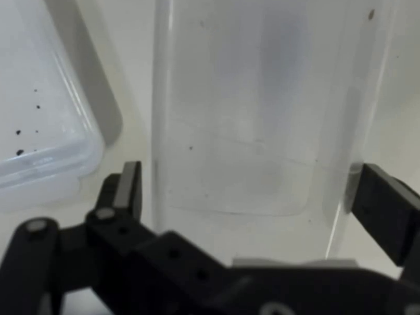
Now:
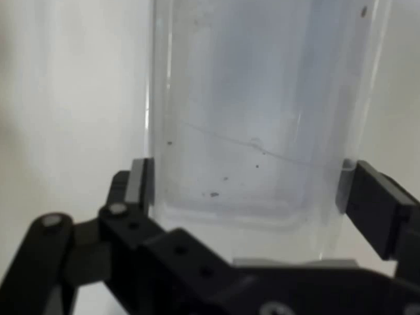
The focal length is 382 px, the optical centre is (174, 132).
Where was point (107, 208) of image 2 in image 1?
on the gripper
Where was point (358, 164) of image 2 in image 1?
on the gripper
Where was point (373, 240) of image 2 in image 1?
on the gripper
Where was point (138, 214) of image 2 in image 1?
on the gripper
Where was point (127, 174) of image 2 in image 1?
on the gripper
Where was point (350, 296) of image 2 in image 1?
on the gripper
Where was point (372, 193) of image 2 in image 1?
on the gripper
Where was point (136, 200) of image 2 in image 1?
on the gripper
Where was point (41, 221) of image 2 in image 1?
on the gripper
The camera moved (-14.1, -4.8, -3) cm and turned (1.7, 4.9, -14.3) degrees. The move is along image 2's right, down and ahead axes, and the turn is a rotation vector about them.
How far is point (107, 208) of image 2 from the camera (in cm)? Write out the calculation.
Match in image 1: it moves with the camera, so can't triangulate
Estimated depth ≈ 11.7 cm
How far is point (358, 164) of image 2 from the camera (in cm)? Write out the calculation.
Match in image 1: it moves with the camera, so can't triangulate
Estimated depth ≈ 15.1 cm
